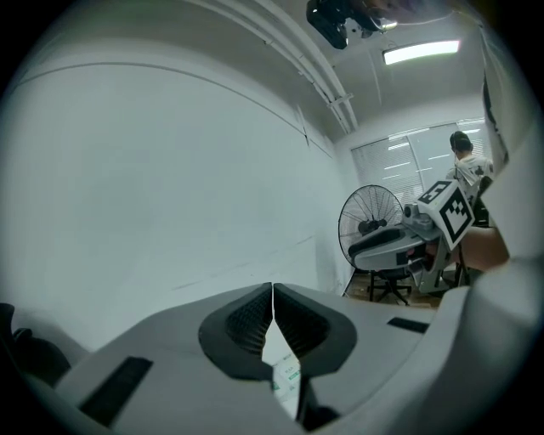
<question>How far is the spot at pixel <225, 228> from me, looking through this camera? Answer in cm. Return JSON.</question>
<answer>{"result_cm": 55.2}</answer>
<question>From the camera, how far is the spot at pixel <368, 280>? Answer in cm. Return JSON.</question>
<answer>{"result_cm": 177.0}</answer>
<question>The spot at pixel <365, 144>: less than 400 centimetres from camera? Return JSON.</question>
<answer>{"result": true}</answer>
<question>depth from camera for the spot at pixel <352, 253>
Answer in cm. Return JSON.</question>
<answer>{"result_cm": 18.4}</answer>
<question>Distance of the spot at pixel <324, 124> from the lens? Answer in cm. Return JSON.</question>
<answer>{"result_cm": 225.7}</answer>
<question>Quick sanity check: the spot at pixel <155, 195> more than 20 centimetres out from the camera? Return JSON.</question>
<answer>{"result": true}</answer>
